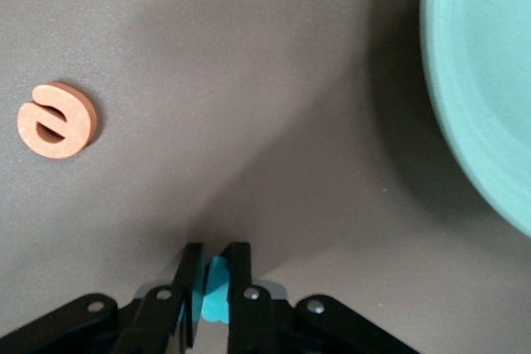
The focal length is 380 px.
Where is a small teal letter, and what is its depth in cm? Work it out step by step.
Pixel: (216, 289)
Opposite edges: (214, 322), (216, 255)
Size in the image = √((216 − 214)² + (322 − 255)²) = 67 px
Physical size ≈ 2.8 cm
Distance from the camera = focal length × physical size / size in the image = 380 × 2.8 / 67 = 15.9 cm
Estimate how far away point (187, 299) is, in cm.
12.6
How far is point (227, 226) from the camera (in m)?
0.155
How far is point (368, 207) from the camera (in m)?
0.157
